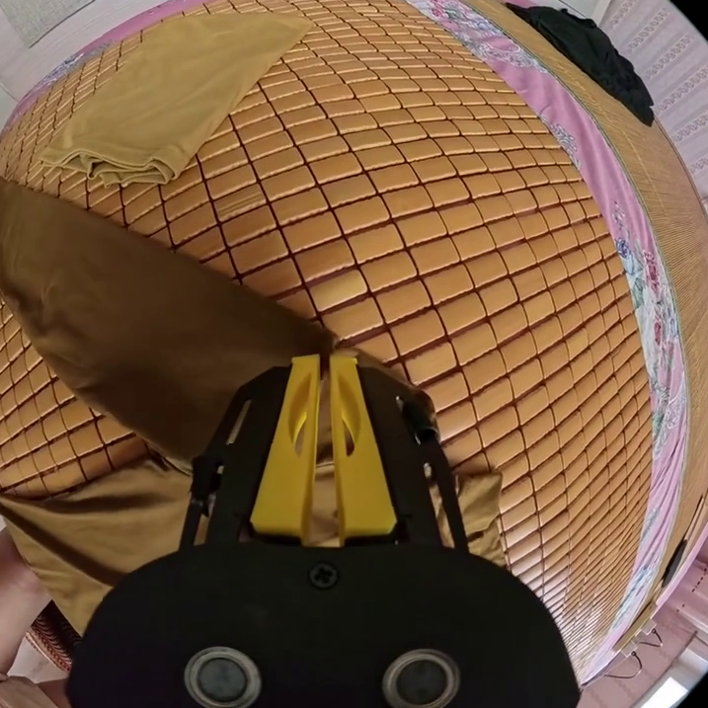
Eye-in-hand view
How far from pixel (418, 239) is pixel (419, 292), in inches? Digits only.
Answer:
1.6
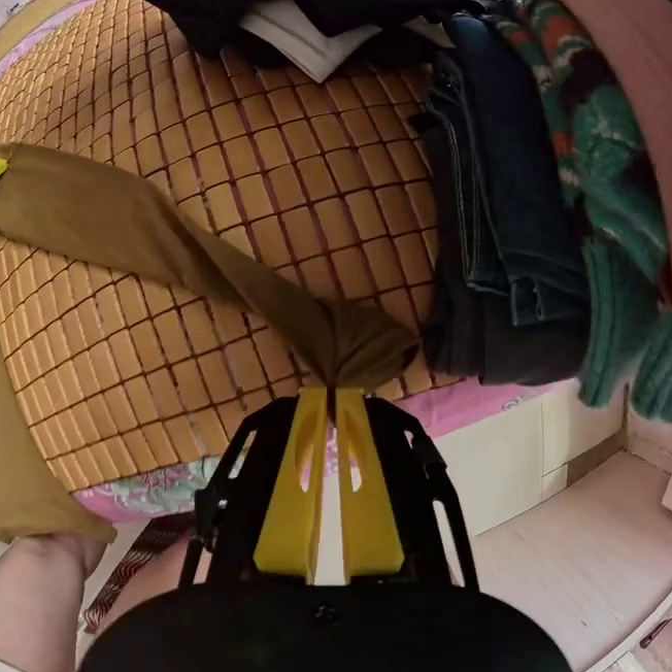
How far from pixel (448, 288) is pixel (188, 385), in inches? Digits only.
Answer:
7.5
